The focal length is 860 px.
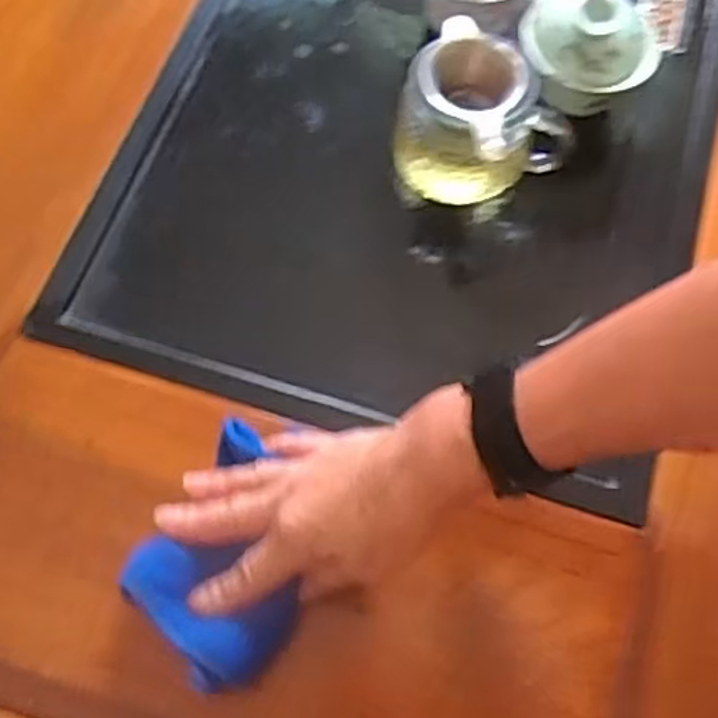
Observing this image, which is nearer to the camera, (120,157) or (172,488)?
(172,488)

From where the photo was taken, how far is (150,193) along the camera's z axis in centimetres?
58.6

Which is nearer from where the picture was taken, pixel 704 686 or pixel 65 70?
pixel 704 686

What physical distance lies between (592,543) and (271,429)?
19.7cm

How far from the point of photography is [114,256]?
0.566 meters

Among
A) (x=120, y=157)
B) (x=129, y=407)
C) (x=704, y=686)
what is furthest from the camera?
(x=120, y=157)

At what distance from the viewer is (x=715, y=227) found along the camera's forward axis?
595mm

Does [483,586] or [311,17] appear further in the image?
[311,17]

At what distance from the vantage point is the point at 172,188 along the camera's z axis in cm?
59.5

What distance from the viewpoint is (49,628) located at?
46.6 cm

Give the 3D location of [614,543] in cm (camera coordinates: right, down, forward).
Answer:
(14.7, 10.6, 48.9)

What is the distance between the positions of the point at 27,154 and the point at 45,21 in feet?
0.351

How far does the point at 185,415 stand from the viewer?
51.4cm

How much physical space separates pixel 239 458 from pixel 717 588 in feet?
0.918

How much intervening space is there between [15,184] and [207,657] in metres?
0.366

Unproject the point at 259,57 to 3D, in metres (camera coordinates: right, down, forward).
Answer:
(-0.073, -0.219, 0.629)

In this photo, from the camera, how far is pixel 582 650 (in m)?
0.460

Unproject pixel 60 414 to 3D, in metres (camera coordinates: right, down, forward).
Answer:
(-0.179, 0.033, 0.517)

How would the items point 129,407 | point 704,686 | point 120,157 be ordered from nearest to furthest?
1. point 704,686
2. point 129,407
3. point 120,157

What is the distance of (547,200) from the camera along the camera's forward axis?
626 mm

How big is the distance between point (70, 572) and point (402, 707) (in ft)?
0.644

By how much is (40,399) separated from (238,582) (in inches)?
6.93

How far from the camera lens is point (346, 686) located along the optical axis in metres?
0.454
